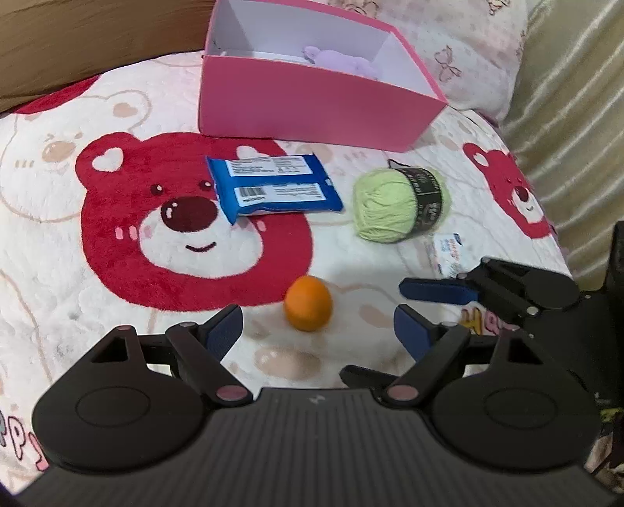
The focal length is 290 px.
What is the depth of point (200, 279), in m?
0.23
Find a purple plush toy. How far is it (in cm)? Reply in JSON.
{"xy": [343, 62], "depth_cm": 38.7}
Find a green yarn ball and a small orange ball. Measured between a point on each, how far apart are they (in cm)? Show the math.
Green yarn ball: pixel (389, 207), depth ≈ 25.9 cm
Small orange ball: pixel (307, 302), depth ≈ 22.4 cm
Gap across the image ≈ 10.8 cm
Depth gap = 25.9 − 22.4 = 3.5 cm
Distance = √(gap across the image² + depth gap²) = √(10.8² + 3.5²) = 11.4 cm
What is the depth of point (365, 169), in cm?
35.5
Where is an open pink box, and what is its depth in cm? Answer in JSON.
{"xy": [312, 101], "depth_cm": 27.9}
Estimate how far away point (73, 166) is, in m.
0.23
